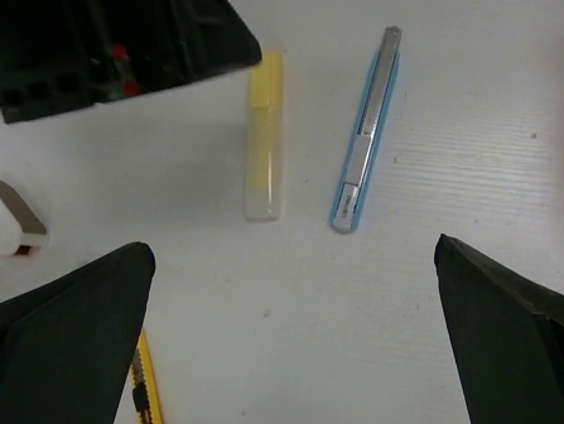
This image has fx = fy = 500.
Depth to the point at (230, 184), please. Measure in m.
0.349 meters

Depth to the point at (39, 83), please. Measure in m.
0.209 meters

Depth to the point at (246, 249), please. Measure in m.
0.339 meters

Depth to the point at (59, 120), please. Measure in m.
0.394 meters

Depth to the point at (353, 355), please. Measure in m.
0.311 meters

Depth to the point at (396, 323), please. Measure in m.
0.306 meters

